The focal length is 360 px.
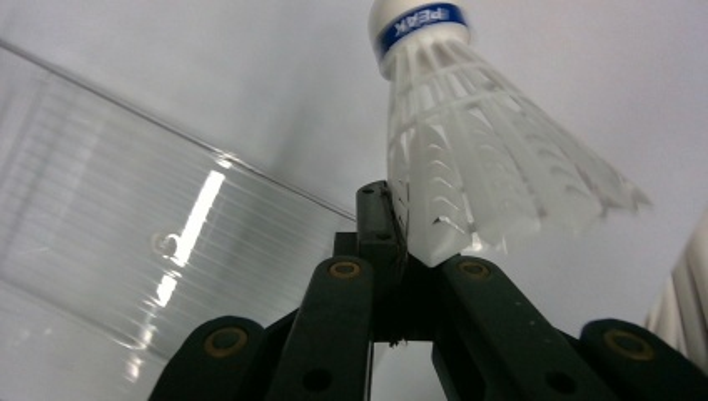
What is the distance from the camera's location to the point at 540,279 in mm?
243

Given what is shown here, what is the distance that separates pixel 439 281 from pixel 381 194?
0.138 ft

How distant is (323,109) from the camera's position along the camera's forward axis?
238mm

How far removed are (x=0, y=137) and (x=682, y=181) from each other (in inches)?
17.91

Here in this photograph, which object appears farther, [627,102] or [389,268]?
[627,102]

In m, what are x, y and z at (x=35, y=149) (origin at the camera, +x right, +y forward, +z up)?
(-0.212, 0.239, 0.034)

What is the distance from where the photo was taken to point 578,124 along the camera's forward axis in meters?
0.239

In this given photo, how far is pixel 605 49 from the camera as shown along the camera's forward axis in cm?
23.7

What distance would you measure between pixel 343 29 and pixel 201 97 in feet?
0.339

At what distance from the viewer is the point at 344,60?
23.7 centimetres

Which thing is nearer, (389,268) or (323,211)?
(389,268)

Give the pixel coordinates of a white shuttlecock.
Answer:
(468, 157)

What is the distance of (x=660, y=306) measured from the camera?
10.18 inches

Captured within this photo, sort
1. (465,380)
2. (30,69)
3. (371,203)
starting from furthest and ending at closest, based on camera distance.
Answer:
(30,69), (371,203), (465,380)

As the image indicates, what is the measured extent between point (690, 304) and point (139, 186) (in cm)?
39.3

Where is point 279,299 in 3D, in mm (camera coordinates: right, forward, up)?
(-50, 242, -66)

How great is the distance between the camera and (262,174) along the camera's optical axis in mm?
239

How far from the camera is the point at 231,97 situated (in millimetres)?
237
